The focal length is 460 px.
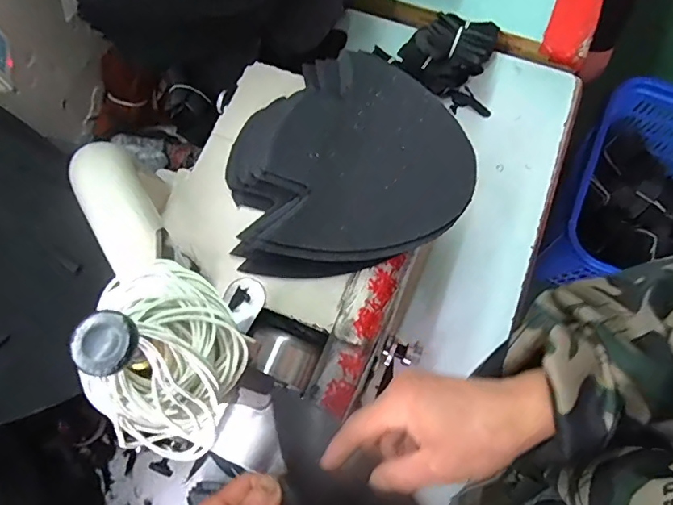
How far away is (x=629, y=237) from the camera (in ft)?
4.015

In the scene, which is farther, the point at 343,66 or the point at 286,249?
the point at 343,66

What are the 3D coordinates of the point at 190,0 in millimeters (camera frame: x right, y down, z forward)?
(-129, -224, 412)

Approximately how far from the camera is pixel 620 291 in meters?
0.358

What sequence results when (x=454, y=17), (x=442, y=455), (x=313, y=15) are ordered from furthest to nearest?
(x=454, y=17), (x=313, y=15), (x=442, y=455)

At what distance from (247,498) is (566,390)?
0.204m

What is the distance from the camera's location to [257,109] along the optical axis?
44.3cm

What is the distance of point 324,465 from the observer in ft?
1.031

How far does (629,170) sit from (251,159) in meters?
1.201

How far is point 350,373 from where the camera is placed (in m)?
0.380

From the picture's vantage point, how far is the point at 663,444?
11.97 inches

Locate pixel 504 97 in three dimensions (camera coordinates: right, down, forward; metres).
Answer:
(0.218, -0.202, 0.602)

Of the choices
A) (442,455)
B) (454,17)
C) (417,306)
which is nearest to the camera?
(442,455)

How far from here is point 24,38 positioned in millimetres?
451

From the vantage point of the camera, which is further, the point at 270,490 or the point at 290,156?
the point at 290,156

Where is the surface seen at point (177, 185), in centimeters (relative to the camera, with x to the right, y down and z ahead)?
(-14.6, -6.2, 42.5)

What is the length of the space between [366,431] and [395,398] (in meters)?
0.029

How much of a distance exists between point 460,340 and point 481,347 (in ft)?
0.078

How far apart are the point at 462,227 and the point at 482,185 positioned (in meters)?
0.059

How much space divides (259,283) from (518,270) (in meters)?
0.319

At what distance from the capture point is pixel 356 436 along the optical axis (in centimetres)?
30.0

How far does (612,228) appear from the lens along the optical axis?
1216 millimetres

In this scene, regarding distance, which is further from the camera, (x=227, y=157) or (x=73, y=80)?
(x=73, y=80)
